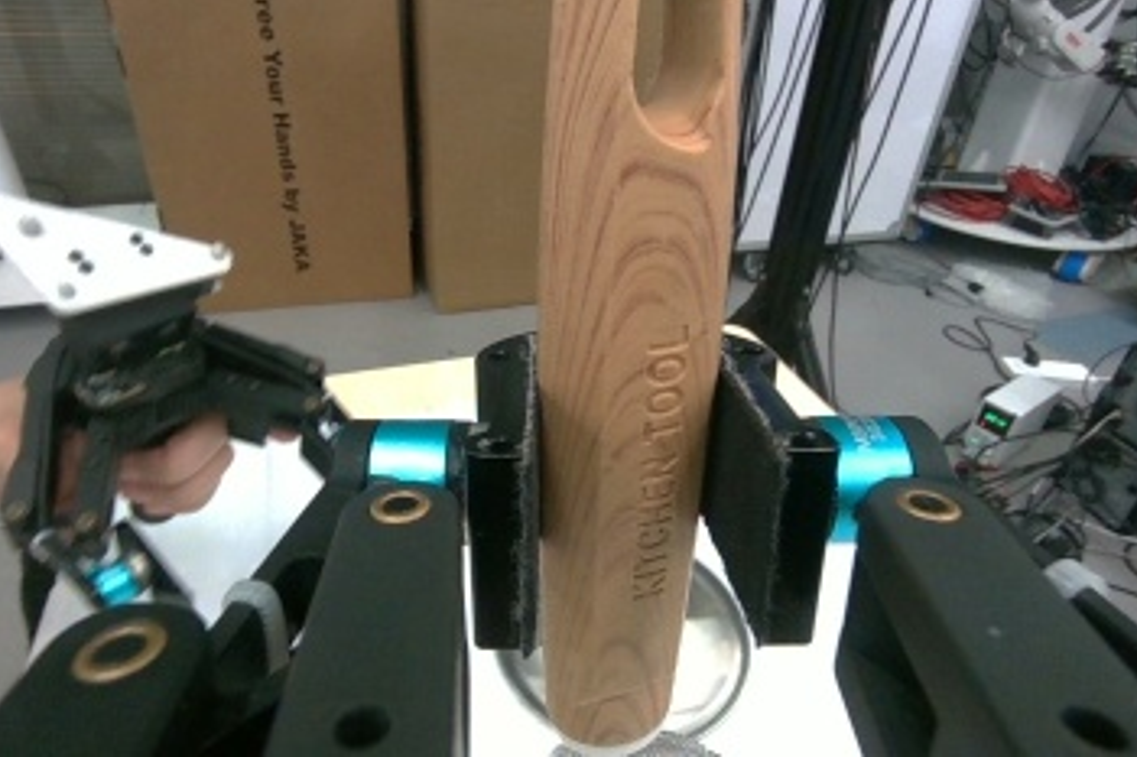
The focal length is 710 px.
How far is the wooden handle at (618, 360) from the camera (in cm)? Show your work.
Actual size ≈ 2.3 cm
Edge pixels: (541, 357), (719, 364)
Apparent size = sqrt((719 - 541)^2 + (364 - 357)^2) = 178 px
Depth = focal length * actual size / apparent size = 710 * 2.3 / 178 = 9.2 cm
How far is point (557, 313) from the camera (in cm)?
8.7
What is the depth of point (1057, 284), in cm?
246.9
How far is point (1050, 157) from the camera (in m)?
2.710
